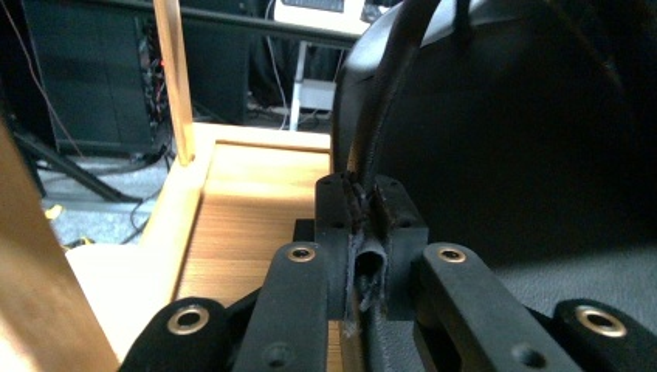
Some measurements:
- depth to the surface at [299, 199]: 20 cm
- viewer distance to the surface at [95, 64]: 122 cm
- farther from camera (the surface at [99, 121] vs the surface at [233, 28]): The surface at [99, 121]
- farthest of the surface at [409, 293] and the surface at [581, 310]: The surface at [409, 293]
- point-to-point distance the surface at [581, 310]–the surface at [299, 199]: 15 cm
